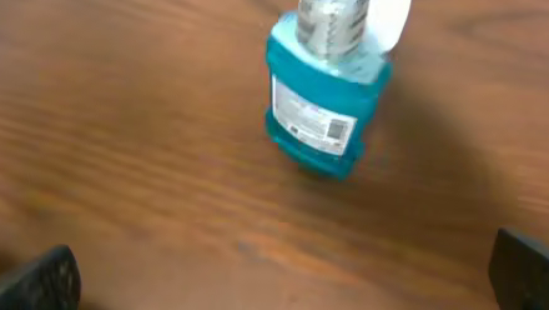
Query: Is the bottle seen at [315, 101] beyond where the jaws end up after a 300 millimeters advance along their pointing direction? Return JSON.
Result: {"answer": false}
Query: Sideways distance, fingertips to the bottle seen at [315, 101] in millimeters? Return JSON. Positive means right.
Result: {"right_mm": 21}
